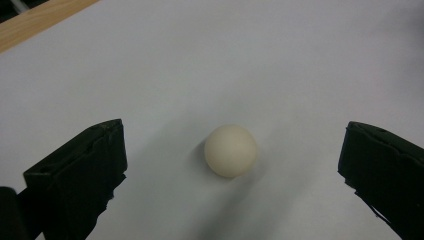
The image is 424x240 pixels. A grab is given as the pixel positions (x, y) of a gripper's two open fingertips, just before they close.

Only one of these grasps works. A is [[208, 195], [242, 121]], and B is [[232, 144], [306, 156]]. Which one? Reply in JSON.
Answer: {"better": "A", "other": "finger_hits_object"}

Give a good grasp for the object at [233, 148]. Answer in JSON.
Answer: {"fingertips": [[193, 151], [267, 163]]}

